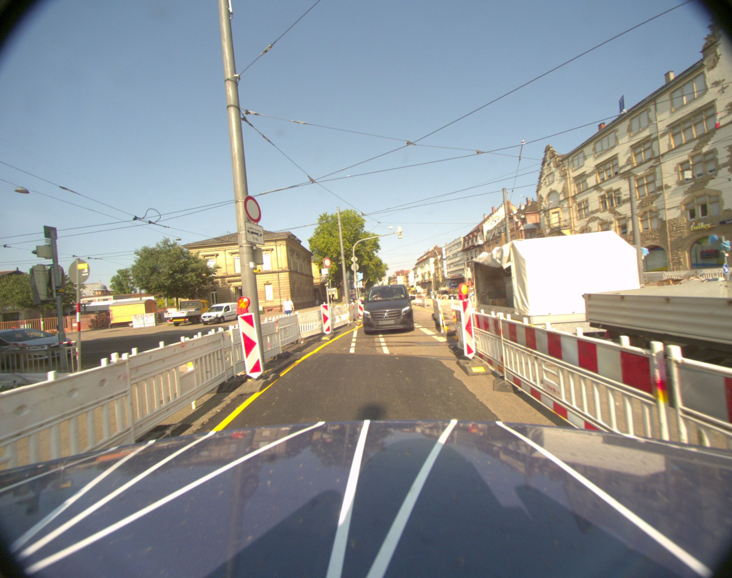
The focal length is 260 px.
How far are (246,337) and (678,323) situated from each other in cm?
548

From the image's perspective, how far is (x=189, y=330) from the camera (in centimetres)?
2078

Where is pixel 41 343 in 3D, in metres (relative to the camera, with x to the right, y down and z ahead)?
(-12.93, 2.05, 10.20)

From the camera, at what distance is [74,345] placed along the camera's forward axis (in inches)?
243

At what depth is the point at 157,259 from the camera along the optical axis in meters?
25.5

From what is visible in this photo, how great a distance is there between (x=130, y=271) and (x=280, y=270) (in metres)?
14.4

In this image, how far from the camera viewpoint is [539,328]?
5199mm

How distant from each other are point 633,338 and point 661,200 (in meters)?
36.3

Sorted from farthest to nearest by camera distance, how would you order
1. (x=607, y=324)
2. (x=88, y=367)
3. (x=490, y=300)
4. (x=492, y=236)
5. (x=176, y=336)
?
(x=492, y=236) > (x=176, y=336) > (x=88, y=367) > (x=490, y=300) > (x=607, y=324)

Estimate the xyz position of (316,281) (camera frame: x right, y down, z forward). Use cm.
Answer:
(-1117, -226, 5658)

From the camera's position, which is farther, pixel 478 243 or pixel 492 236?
pixel 478 243

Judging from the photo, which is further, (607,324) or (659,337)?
(607,324)

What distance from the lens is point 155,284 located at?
24.7m

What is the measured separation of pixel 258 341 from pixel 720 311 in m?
7.52

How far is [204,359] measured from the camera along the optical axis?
14.1 feet

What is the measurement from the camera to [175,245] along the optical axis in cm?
2737

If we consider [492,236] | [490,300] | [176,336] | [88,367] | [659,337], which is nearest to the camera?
[659,337]

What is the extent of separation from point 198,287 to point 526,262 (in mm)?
32130

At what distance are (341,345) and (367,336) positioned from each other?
1.36m

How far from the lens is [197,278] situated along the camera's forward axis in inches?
1092

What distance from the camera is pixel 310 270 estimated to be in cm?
4717

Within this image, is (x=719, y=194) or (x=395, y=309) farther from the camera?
(x=719, y=194)

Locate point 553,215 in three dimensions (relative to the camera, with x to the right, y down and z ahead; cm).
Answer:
(2824, -1155, 3905)
